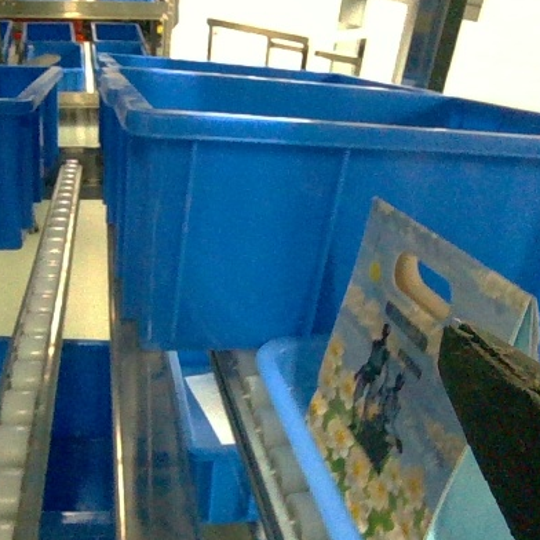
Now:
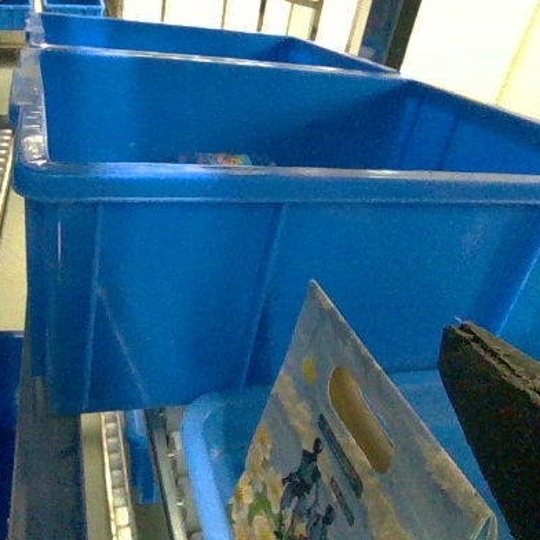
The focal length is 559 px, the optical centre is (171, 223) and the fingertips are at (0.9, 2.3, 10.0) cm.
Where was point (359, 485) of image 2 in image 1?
[423, 340]
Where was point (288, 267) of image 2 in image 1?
[350, 215]
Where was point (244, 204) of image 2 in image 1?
[313, 148]
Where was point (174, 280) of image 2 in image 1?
[252, 221]
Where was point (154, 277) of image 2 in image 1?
[236, 218]
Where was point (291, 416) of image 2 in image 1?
[360, 318]
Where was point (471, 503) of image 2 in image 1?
[516, 296]
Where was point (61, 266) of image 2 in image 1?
[160, 201]
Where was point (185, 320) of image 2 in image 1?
[260, 262]
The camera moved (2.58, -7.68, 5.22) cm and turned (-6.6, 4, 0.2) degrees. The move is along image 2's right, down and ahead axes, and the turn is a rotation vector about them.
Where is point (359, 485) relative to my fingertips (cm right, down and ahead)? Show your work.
Match in image 1: (423, 340)
Lens distortion: small
Without the rotation = (423, 340) rotated by (6.6, -4, -0.2) degrees = (374, 271)
Disparity in y = 271 - 485 = -214 px
Pixels from centre = 271 - 223 = 48 px
Depth = (focal length × move down - pixels from centre × move ahead) / disparity = (559 × (-7.68) - 48 × 5.22) / (-214) = (-4293.12 - 250.56) / (-214) = -4543.68 / (-214) = 21.2 cm
Right of the camera ≈ 7.2 cm
Down from the camera ≈ 10.1 cm
From the fingertips = (right, down, depth) - fingertips = (7.2, 10.1, 21.2) - (0.9, 2.3, 10.0) = (6.3, 7.8, 11.2) cm
If I closed now, would that point be between the fingertips? no
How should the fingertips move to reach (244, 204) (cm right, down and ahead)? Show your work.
Match in image 1: (313, 148)
Lens distortion: small
Without the rotation = (313, 148) rotated by (6.6, -4, -0.2) degrees = (274, 82)
Disparity in y = 82 - 204 = -122 px
Pixels from centre = 82 - 223 = -141 px
Depth = (focal length × move down - pixels from centre × move ahead) / disparity = (559 × (-7.68) - (-141) × 5.22) / (-122) = (-4293.12 - (-736.02)) / (-122) = -3557.1 / (-122) = 29.2 cm
Right of the camera = (x - centre x) × depth / focal length = (244 - 171) × 29.2 / 559 = 3.8 cm
Down from the camera = (y - centre y) × depth / focal length = (204 - 223) × 29.2 / 559 = -1.0 cm
From the fingertips = (right, down, depth) - fingertips = (3.8, -1.0, 29.2) - (0.9, 2.3, 10.0) = (2.9, -3.3, 19.2) cm
If I closed now, would that point be between the fingertips? no
